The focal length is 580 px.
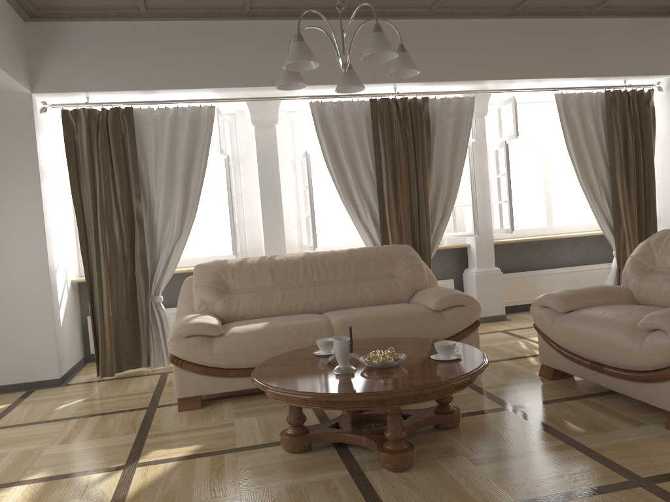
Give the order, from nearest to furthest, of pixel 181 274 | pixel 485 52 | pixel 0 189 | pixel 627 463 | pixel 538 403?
pixel 627 463 < pixel 538 403 < pixel 0 189 < pixel 485 52 < pixel 181 274

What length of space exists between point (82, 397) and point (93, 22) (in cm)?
289

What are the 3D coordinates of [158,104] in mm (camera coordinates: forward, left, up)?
(4859, 1482, 1230)

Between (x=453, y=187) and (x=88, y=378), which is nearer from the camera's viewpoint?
(x=88, y=378)

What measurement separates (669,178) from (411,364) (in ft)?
14.7

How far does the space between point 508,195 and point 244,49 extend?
112 inches

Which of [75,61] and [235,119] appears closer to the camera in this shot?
[75,61]

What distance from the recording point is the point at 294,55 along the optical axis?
8.42 feet

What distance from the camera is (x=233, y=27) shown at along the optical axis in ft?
15.8

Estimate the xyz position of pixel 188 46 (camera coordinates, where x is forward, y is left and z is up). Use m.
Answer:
(4.74, 1.20, 1.68)

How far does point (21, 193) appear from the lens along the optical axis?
451 cm

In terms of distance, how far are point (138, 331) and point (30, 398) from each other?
37.5 inches

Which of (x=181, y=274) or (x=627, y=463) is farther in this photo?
(x=181, y=274)

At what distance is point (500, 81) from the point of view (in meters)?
5.36

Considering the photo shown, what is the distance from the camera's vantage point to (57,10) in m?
4.42

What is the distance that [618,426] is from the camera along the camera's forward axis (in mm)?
2799

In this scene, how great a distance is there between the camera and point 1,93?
14.5 feet

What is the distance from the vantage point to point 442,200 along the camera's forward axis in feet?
17.7

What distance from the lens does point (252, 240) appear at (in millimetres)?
5766

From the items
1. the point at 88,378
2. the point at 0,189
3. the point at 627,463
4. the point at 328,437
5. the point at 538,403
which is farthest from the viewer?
the point at 88,378

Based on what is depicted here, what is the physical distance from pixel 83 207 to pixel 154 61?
132cm

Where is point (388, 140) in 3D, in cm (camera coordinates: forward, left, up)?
(521, -48, 99)

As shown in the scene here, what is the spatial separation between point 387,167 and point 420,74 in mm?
875
